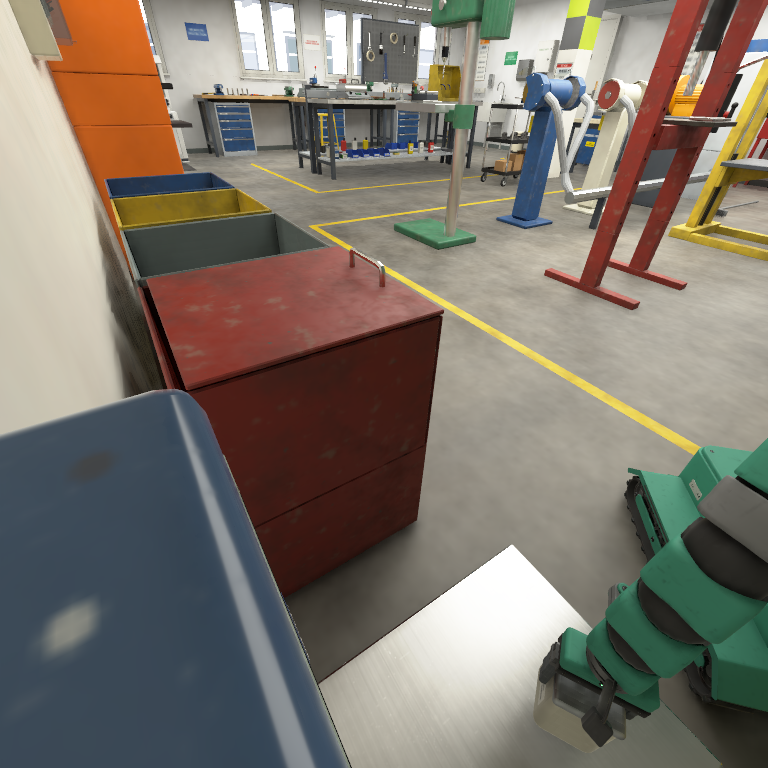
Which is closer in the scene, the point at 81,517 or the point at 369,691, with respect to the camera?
the point at 81,517

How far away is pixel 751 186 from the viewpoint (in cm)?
541.0

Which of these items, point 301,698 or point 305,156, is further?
point 305,156

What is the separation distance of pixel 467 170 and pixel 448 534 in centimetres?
645.3

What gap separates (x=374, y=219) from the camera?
355.1cm

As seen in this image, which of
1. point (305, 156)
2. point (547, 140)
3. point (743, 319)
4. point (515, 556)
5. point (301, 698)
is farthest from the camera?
point (305, 156)

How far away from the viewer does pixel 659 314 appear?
6.815ft

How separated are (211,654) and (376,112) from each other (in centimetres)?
1034.8

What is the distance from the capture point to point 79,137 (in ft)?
6.088

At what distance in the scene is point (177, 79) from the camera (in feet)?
21.026

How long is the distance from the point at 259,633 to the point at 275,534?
0.727 meters

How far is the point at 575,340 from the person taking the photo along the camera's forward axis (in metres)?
1.834

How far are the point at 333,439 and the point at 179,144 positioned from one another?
23.635 feet

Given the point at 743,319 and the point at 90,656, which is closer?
the point at 90,656

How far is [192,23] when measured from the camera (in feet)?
20.204

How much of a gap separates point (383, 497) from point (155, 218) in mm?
1337

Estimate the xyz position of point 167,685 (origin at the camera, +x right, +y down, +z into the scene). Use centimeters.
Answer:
(-3.4, 4.7, 5.9)

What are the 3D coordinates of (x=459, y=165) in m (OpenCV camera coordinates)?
(0.531, -1.536, 2.658)

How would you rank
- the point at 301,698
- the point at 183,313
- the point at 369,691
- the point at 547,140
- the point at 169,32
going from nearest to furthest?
the point at 301,698 → the point at 183,313 → the point at 369,691 → the point at 547,140 → the point at 169,32

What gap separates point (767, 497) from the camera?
33.5 cm

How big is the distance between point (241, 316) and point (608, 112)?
442.4cm

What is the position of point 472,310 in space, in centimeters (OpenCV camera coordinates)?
(48.4, -40.2, 207.0)

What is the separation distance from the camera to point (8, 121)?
1.517ft
